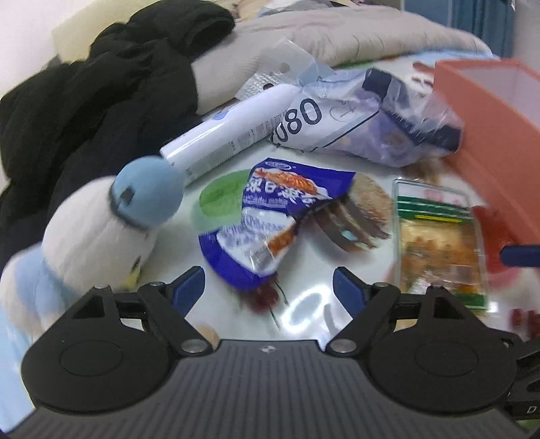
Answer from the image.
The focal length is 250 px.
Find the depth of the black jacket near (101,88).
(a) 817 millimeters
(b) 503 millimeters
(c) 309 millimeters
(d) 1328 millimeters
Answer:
(c)
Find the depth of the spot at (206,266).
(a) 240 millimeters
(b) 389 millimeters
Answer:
(a)
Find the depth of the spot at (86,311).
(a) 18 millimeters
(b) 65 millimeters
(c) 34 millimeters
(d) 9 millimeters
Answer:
(b)
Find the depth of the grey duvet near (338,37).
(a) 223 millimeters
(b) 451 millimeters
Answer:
(b)
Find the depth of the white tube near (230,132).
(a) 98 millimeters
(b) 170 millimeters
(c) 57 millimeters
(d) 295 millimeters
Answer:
(d)
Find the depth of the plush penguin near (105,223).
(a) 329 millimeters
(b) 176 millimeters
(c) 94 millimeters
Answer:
(b)
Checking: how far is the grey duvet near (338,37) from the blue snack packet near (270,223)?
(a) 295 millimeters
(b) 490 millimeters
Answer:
(b)
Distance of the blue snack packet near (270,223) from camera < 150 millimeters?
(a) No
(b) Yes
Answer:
(a)
